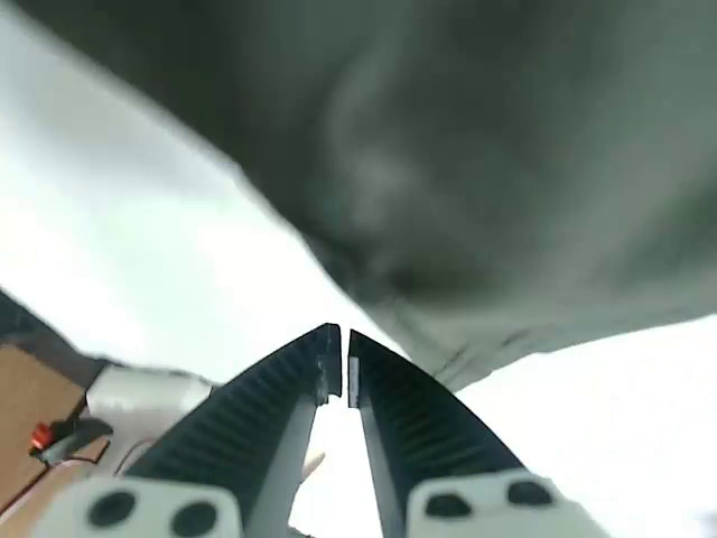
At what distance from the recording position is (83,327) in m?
0.217

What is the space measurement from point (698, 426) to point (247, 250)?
158 mm

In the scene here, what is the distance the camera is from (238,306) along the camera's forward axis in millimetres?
181

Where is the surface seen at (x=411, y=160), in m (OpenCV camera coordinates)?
(0.014, -0.025, 0.121)

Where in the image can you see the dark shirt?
(449,168)

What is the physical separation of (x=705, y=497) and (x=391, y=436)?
0.176 m

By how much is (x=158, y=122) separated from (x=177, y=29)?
27 millimetres

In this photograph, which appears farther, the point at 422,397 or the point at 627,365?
the point at 627,365

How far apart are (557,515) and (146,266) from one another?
15.0cm

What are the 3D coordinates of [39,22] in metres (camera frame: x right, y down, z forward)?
(-0.074, -0.057, 0.120)

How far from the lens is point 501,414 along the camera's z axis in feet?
0.615

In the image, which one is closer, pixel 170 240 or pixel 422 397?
pixel 422 397

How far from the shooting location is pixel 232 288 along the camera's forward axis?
0.572 feet

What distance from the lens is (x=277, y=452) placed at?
0.286 feet

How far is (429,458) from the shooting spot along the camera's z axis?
0.277 ft

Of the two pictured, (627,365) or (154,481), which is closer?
(154,481)

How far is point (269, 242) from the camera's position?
0.505 ft

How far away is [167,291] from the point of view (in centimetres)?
18.4
